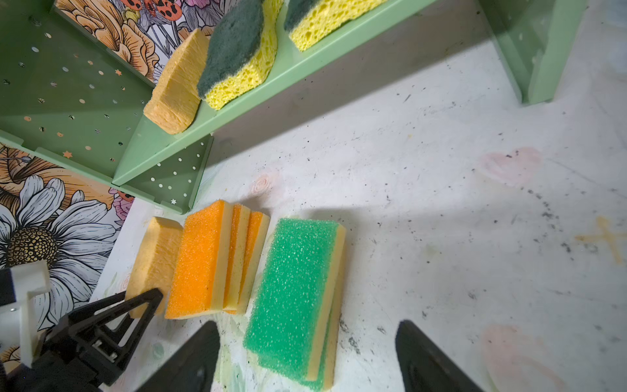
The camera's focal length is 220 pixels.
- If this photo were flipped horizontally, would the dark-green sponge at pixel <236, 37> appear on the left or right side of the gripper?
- right
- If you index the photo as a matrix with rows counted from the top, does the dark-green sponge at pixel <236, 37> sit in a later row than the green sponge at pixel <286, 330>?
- no
